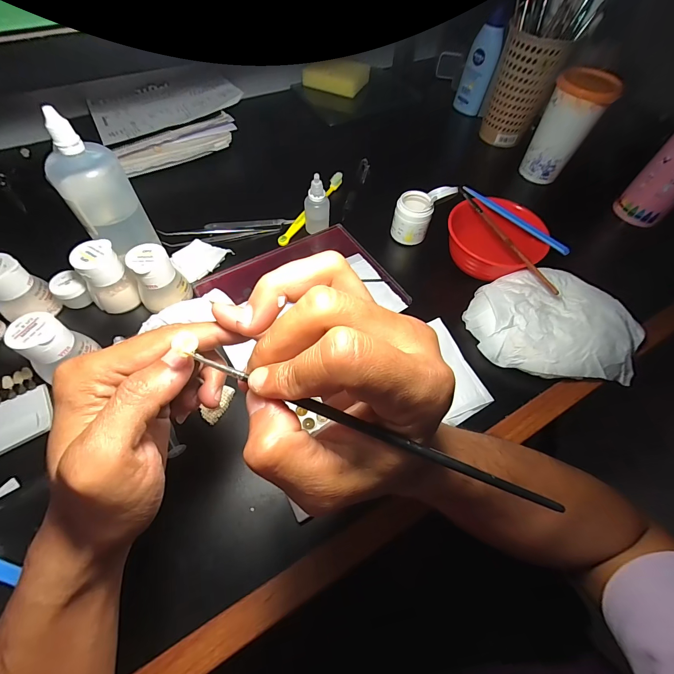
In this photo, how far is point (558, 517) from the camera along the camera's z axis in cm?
23.3

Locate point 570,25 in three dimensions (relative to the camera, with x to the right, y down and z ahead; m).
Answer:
(0.326, -0.435, 0.469)

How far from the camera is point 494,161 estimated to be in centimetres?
57.9

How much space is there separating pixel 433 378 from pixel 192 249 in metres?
0.367

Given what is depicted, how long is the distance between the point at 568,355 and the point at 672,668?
21.6 centimetres

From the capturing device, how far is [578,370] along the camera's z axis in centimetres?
32.2

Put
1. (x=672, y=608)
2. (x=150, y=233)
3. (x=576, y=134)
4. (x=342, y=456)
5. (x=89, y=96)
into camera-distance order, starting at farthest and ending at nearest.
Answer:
(x=89, y=96) → (x=576, y=134) → (x=150, y=233) → (x=672, y=608) → (x=342, y=456)

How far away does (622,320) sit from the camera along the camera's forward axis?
336mm

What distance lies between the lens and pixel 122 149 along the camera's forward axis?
17.98 inches

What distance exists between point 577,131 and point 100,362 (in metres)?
0.598

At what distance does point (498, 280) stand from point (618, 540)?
0.247m

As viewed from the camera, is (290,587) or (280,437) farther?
(290,587)

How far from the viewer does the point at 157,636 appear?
0.226 m

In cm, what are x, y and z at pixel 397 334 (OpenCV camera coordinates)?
(2.5, -0.1, 14.1)

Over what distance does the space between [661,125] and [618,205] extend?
0.350 feet

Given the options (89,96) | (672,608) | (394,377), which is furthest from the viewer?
(89,96)

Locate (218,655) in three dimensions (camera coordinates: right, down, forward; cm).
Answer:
(-7.8, 20.9, 22.1)

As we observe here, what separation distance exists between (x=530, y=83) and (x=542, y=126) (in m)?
0.076

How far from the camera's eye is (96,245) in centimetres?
32.4

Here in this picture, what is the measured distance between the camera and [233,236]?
433mm

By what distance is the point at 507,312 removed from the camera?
1.103 feet

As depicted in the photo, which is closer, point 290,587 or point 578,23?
point 290,587

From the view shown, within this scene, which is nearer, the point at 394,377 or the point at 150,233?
the point at 394,377
